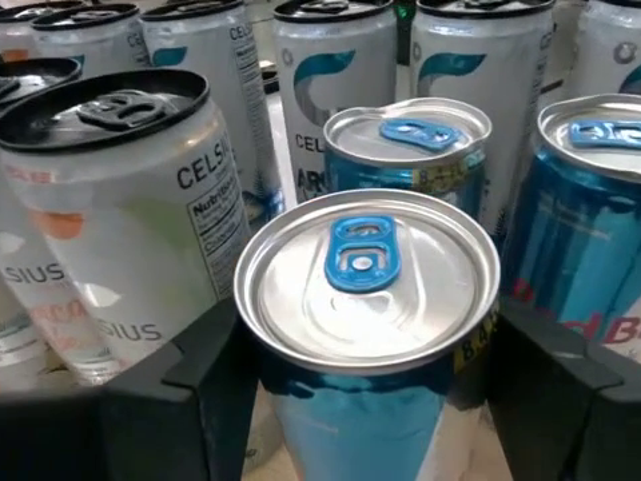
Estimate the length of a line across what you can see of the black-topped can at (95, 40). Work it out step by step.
Actual size ≈ 5.1 cm
Opposite edges: (39, 50), (142, 32)
Size in pixels = √((142 - 39)² + (50 - 32)²) = 105 px
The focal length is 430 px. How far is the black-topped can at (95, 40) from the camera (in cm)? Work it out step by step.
Distance = focal length × actual size / size in pixels = 430 × 5.1 / 105 = 20.9 cm
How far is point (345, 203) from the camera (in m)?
0.104
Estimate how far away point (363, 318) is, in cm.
7.9
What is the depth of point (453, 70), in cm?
17.5
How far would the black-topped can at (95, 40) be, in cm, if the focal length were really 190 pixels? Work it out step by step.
Distance = focal length × actual size / size in pixels = 190 × 5.1 / 105 = 9.2 cm
